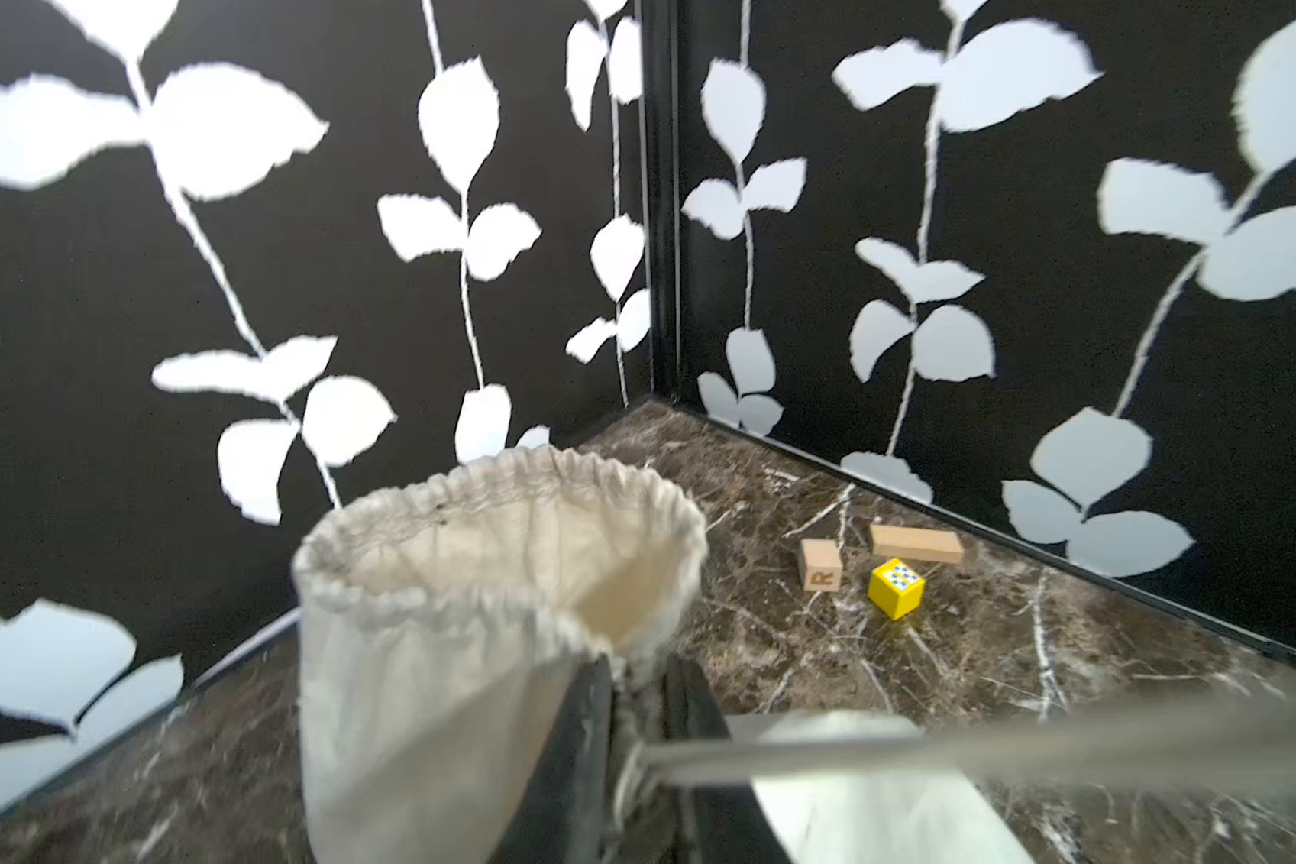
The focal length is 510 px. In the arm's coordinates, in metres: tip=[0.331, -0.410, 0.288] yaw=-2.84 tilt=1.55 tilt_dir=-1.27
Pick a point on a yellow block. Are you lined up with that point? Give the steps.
Yellow block: pixel (896, 588)
Spot straight below the gripper: (637, 682)
Error right in the image ~ 0.196 m
Error up in the image ~ 0.239 m
Image right, in the arm's axes = (cos(yaw), sin(yaw)) = (cos(-2.84), sin(-2.84)) = (-0.955, -0.297)
Image up, in the arm's axes = (-sin(yaw), cos(yaw)) = (0.297, -0.955)
Move = error right * image right + error up * image up = 0.196 * (-0.955, -0.297) + 0.239 * (0.297, -0.955) = (-0.116, -0.286) m
Target = tip + move = (0.331, -0.410) + (-0.116, -0.286) = (0.215, -0.696) m
Distance to move = sqrt((-0.116)**2 + (-0.286)**2) = 0.309 m
Lined up (within 0.02 m)? 0.309 >= 0.02, so no
